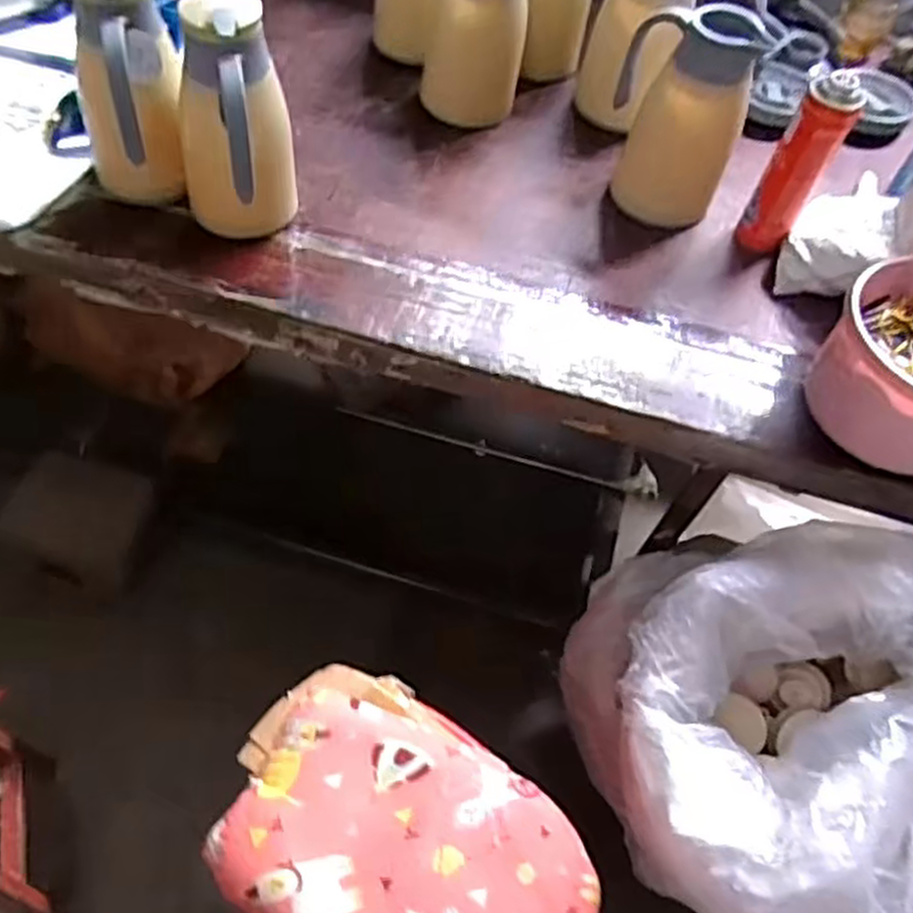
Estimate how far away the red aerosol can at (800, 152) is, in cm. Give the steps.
Edge pixels: (850, 69), (749, 255)
True size: about 27.4 cm
Apparent size = sqrt((850 - 749)^2 + (255 - 69)^2) = 212 px
Focal length: about 780 px
Distance from the camera = focal length * true size / apparent size = 780 * 27.4 / 212 = 100.8 cm
